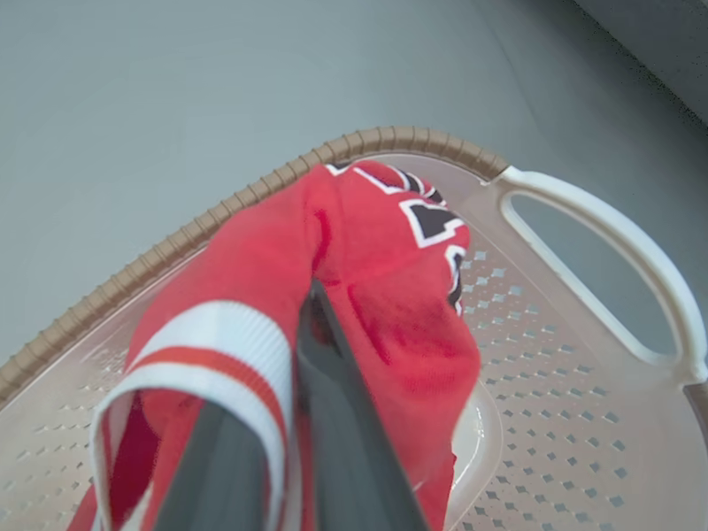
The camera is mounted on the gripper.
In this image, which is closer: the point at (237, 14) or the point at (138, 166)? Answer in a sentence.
From the camera's viewpoint, the closer of the point at (237, 14) and the point at (138, 166) is the point at (138, 166).

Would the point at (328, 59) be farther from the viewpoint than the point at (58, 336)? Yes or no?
Yes.

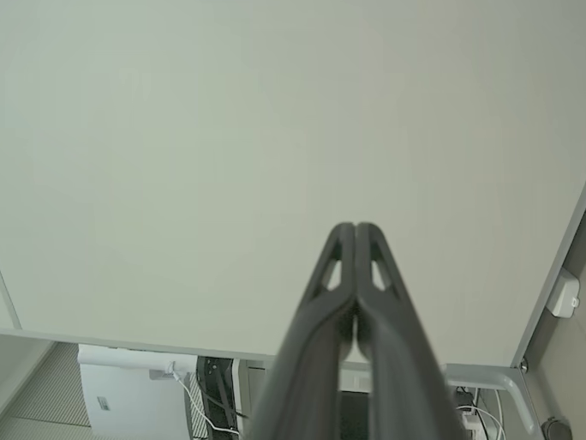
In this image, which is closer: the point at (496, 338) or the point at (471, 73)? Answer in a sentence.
From the camera's viewpoint, the closer of the point at (496, 338) and the point at (471, 73) is the point at (471, 73).

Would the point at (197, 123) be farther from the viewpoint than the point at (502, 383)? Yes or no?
No.

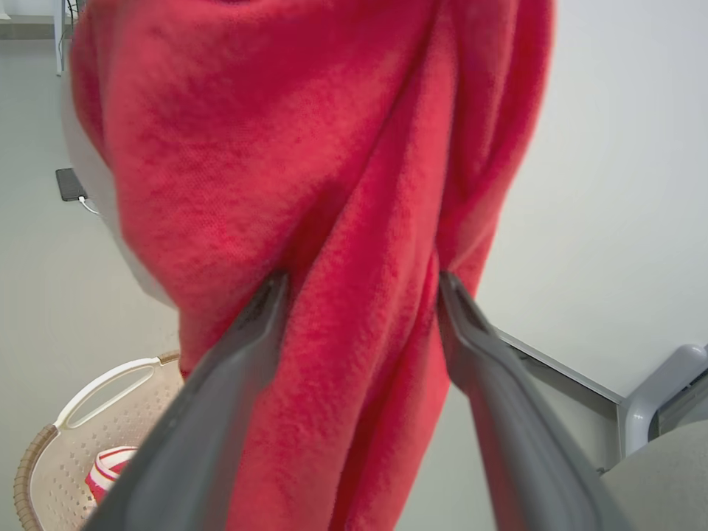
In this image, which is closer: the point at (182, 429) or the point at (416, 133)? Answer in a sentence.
From the camera's viewpoint, the closer of the point at (182, 429) and the point at (416, 133) is the point at (182, 429).

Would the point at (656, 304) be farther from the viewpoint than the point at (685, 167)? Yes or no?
Yes.

